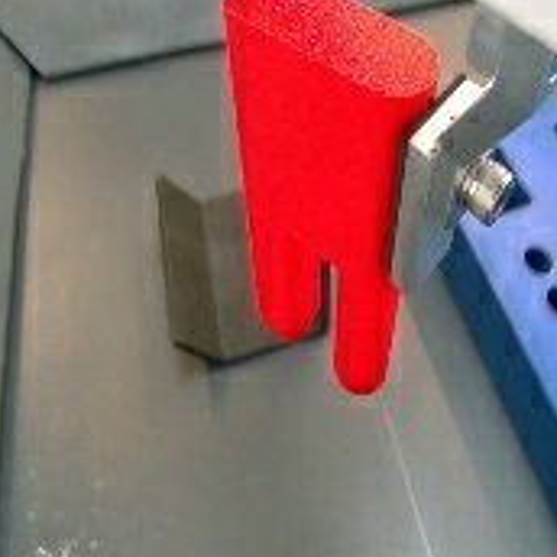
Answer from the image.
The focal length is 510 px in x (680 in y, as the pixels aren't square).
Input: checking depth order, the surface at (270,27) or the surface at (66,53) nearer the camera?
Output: The surface at (270,27).
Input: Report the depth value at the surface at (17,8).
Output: That's 50.9 cm.
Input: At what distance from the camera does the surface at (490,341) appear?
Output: The depth is 33.1 cm.
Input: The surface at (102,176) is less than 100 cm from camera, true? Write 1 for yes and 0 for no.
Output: 1
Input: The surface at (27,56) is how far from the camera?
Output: Maybe 51.9 cm.
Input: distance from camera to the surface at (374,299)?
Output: It's 14.5 cm away.
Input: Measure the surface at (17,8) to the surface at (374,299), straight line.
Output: About 50.4 cm.
